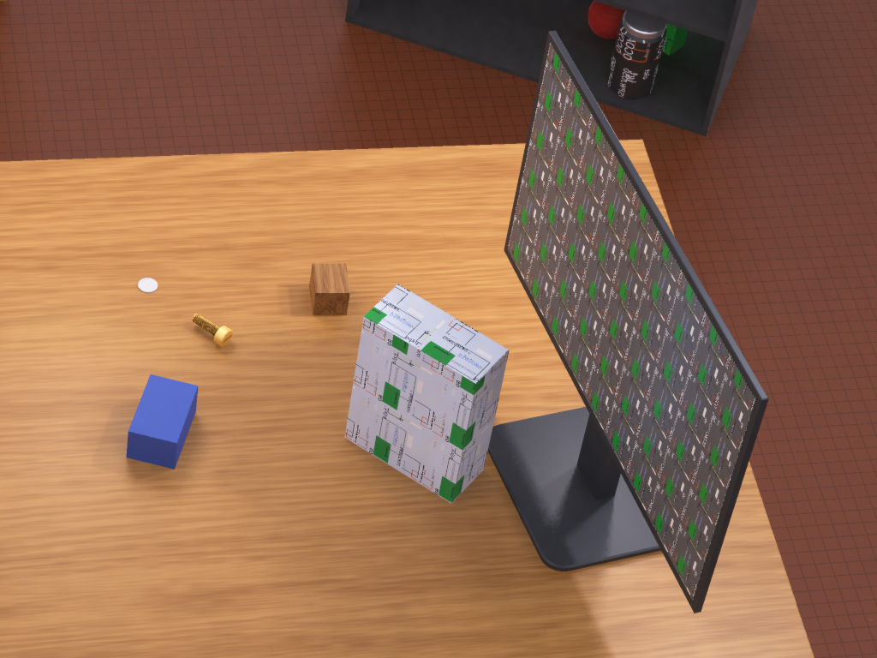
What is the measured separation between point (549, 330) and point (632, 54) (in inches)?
62.80

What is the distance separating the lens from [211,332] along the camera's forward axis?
3368 mm

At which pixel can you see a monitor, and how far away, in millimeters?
[620,357], 3094 millimeters

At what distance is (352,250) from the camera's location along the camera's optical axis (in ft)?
11.499

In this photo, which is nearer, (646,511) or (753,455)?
(646,511)

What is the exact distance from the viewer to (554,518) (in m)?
3.239

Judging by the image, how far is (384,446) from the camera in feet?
10.696

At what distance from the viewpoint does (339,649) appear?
10.126ft

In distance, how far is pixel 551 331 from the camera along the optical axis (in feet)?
10.727

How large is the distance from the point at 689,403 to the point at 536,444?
0.401 meters

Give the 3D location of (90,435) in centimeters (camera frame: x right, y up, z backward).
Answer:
(-39.8, -12.2, -324.8)

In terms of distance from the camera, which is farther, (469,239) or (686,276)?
(469,239)

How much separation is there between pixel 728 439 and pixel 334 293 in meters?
0.690

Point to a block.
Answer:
[329,289]

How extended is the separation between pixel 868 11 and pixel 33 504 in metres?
2.435

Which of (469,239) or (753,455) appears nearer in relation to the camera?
(469,239)

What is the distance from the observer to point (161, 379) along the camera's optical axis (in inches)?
128.27

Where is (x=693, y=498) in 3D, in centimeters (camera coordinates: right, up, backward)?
(26.7, -17.7, -297.8)

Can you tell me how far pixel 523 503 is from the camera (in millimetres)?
3249
